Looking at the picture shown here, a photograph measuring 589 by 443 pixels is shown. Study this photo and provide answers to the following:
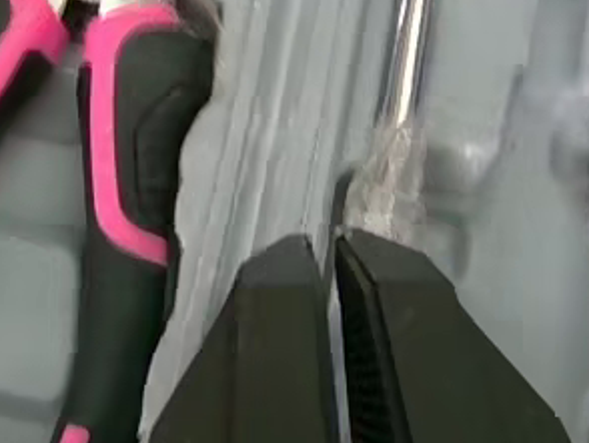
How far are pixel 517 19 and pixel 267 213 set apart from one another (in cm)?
6.1

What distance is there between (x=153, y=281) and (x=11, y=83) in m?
0.040

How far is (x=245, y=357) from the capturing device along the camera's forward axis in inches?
2.83

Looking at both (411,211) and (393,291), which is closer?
(393,291)

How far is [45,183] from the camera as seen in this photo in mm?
133

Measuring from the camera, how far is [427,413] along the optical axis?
65 millimetres

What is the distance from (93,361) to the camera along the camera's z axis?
124mm

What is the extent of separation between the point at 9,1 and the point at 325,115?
5.7 centimetres

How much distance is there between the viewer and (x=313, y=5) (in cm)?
13.8

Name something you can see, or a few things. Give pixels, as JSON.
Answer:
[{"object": "clear-handled tester", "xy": [397, 163]}]

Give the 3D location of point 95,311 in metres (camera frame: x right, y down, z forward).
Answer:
(-0.032, 0.015, 0.126)

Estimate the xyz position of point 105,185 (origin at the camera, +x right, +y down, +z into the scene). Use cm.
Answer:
(-3.1, -0.6, 12.6)

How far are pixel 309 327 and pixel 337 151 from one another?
63mm

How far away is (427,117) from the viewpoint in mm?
139

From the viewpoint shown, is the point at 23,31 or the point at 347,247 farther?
the point at 23,31

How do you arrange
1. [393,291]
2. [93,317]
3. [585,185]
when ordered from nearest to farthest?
[393,291], [93,317], [585,185]

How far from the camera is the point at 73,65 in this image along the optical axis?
0.139 metres

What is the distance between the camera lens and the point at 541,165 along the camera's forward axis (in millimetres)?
146
